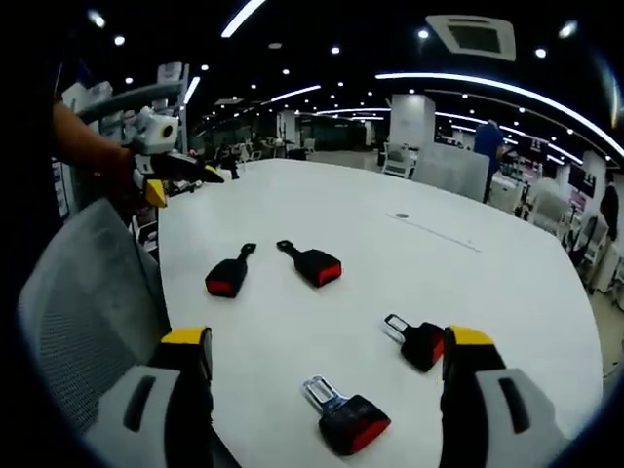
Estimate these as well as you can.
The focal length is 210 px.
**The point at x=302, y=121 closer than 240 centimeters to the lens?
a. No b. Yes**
a

